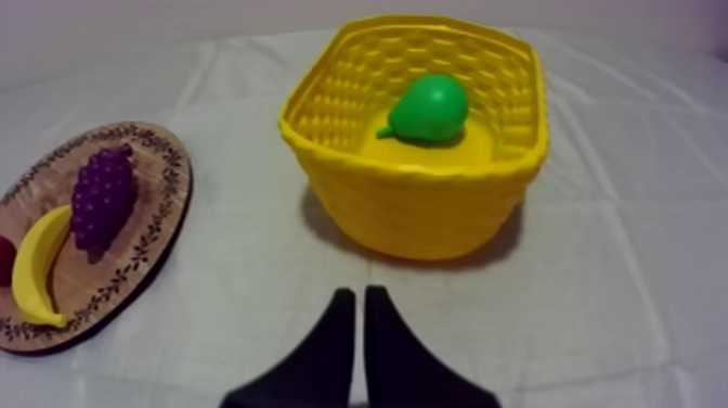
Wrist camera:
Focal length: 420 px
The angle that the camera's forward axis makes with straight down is 42°.
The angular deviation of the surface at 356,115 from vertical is 15°.
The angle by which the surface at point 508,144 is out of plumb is 19°.
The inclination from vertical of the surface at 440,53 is 6°.
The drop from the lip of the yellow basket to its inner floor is 102 mm.
